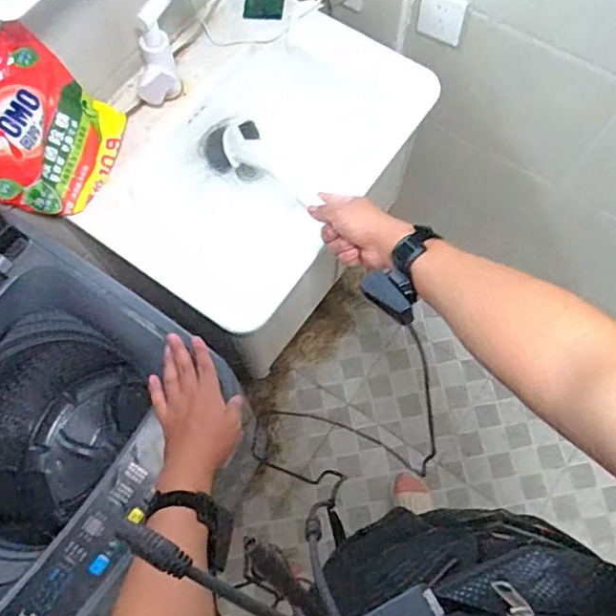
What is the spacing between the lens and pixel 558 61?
40.16 inches

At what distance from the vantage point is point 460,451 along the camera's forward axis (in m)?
1.577

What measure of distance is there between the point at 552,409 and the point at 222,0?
1.031m

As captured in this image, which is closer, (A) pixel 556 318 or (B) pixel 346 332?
(A) pixel 556 318

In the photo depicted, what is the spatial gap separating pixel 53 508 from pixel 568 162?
1.328 meters

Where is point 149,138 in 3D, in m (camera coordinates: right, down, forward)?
(-0.290, -0.310, 1.002)

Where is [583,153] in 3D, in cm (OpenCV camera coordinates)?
(56.4, -31.7, 114.5)

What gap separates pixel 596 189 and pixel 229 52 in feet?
2.669

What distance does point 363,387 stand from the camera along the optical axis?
1.691m

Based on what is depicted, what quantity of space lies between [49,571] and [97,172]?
0.616m

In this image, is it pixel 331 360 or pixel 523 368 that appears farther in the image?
pixel 331 360

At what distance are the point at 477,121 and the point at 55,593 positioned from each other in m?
1.200

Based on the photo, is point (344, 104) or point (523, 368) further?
point (344, 104)

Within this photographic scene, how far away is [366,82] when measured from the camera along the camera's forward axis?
3.458ft

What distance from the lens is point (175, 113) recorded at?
3.340 feet

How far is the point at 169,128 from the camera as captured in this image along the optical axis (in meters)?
1.018

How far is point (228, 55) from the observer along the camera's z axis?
1.067 meters

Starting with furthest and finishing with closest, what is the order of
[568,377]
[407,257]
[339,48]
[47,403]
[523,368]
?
[47,403]
[339,48]
[407,257]
[523,368]
[568,377]

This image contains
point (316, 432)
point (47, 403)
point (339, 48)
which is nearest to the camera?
point (339, 48)

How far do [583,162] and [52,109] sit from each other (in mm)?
1020

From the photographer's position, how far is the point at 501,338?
475mm

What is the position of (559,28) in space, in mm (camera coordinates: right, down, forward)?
(434, -483, 969)

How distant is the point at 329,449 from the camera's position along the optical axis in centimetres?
160.6
